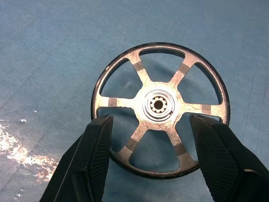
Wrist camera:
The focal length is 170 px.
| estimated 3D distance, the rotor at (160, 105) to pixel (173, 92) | 13 mm. |
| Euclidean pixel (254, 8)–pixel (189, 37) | 125 mm. |
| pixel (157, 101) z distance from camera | 105 mm. |
